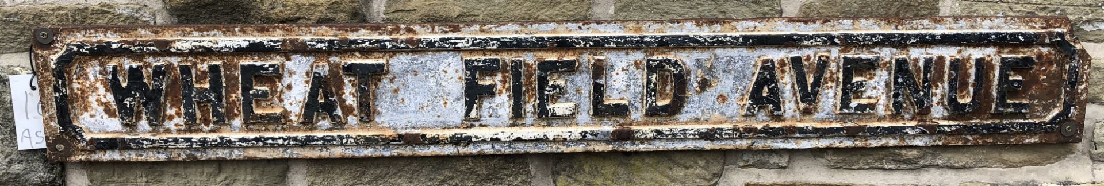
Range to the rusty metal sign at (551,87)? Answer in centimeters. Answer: about 112.7 centimetres
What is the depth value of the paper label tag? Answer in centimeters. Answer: about 115.0 centimetres
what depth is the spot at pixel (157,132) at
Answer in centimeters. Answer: about 113.9 centimetres
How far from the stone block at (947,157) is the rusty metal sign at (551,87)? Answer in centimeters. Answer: about 61.8 centimetres
